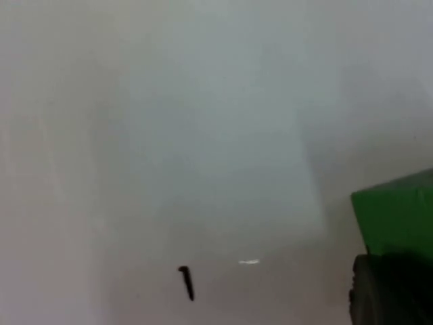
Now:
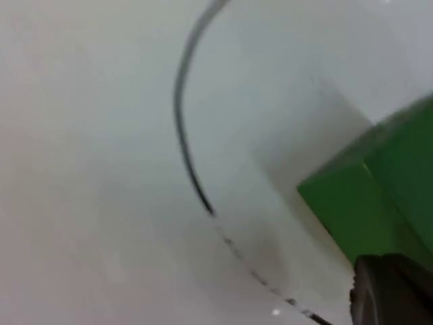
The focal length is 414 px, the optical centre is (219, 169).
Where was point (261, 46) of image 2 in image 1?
out of view
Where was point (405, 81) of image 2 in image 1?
out of view
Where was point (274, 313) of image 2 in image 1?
out of view
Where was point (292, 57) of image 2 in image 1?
out of view
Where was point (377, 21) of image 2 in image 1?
out of view
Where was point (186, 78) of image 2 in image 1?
out of view
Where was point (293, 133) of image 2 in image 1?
out of view
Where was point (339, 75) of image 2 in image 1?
out of view
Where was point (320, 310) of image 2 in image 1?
out of view
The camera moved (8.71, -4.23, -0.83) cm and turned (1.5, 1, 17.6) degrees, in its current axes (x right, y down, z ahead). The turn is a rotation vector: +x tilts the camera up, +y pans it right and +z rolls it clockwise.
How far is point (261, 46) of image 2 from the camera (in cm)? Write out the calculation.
Same point in image 1: out of view, so can't triangulate
Depth by eye ≈ 18.5 cm
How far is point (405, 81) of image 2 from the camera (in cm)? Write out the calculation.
Same point in image 1: out of view, so can't triangulate
Depth by eye ≈ 19.8 cm
